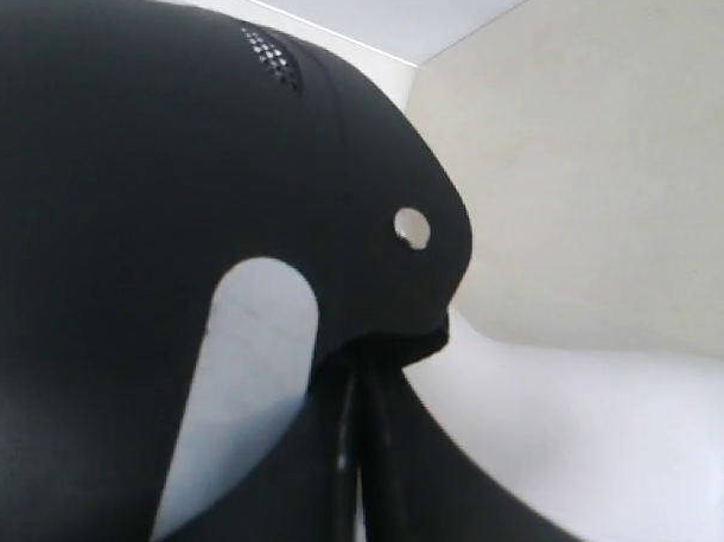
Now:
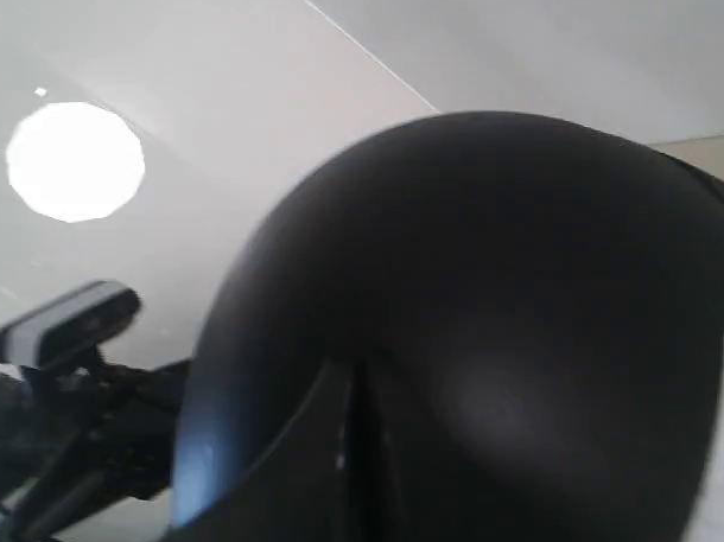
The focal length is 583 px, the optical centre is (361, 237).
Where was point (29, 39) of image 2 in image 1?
out of view
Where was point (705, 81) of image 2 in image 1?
out of view
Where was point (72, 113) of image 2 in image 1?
out of view
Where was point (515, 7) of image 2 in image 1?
out of view
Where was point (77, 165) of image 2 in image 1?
out of view
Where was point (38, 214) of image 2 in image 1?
out of view
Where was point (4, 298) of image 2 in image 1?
out of view
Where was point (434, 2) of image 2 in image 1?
out of view
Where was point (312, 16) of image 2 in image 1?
out of view
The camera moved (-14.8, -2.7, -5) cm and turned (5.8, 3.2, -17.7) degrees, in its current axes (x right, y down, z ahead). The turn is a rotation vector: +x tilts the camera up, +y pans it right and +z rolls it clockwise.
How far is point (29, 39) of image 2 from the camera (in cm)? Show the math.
Same point in image 1: out of view, so can't triangulate
Depth ≈ 73.2 cm
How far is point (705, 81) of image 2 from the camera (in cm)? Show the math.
Same point in image 1: out of view, so can't triangulate
Depth ≈ 59.1 cm
